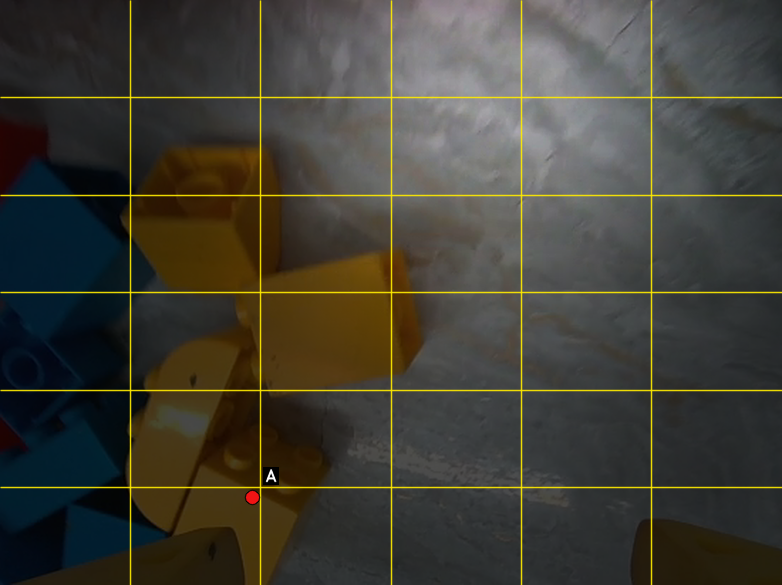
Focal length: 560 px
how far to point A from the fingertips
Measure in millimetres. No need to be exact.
82
